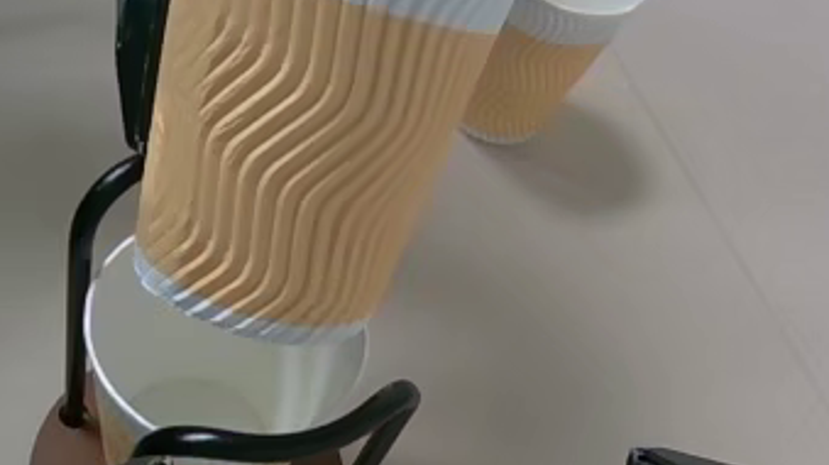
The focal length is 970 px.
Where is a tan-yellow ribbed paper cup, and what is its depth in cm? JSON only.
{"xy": [341, 1], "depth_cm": 15.5}
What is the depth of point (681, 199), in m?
0.435
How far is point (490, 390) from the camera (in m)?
0.353
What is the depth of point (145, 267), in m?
0.202
